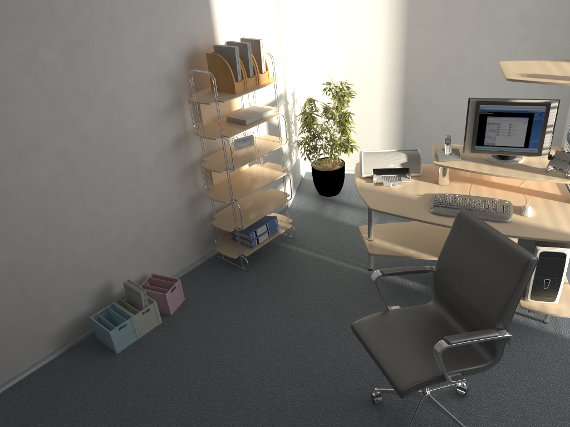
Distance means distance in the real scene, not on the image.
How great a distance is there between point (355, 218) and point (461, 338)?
2453 mm

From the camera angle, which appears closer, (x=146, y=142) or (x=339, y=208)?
(x=146, y=142)

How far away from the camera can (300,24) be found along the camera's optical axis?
468cm

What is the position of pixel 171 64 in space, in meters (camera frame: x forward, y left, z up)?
(3.37, 0.77, 1.02)

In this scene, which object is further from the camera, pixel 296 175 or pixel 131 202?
pixel 296 175

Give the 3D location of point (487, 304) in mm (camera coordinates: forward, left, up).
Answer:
(2256, -927, -419)

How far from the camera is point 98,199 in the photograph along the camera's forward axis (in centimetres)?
322

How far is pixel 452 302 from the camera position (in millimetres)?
2503

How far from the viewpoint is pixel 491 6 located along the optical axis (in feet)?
13.9

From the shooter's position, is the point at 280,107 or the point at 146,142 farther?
the point at 280,107

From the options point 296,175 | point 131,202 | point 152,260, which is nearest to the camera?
point 131,202

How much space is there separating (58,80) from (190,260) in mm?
1733

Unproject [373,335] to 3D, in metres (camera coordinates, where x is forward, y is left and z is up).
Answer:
(2.46, -0.44, -0.61)

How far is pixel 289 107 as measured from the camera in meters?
4.69

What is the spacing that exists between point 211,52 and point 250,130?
844mm

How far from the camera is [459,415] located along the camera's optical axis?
104 inches

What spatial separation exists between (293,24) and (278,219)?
190 cm

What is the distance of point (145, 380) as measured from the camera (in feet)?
9.97

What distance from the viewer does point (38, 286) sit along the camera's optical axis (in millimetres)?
3075

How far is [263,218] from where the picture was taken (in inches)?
163

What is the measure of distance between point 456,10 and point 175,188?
2.87 m

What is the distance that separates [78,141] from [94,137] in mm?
111

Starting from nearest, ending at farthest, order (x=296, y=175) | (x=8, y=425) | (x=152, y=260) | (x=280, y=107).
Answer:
1. (x=8, y=425)
2. (x=152, y=260)
3. (x=280, y=107)
4. (x=296, y=175)
